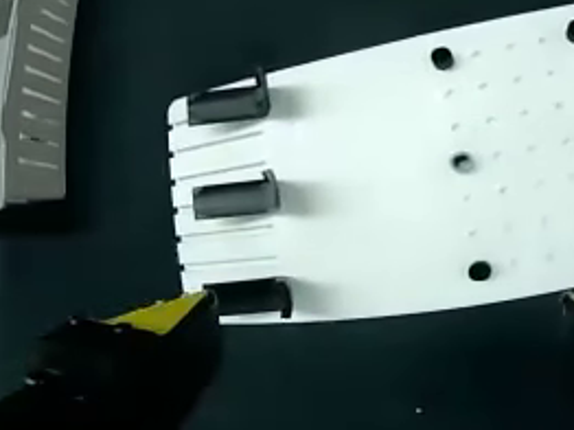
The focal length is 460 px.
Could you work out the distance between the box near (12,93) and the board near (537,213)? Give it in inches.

Around 16.0 inches

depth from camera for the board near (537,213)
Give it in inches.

Around 8.7 inches

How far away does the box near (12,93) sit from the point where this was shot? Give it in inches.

Around 13.5 inches

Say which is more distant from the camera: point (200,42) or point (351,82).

Point (200,42)

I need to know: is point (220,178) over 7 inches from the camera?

Yes

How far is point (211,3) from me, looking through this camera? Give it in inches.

Around 12.9 inches

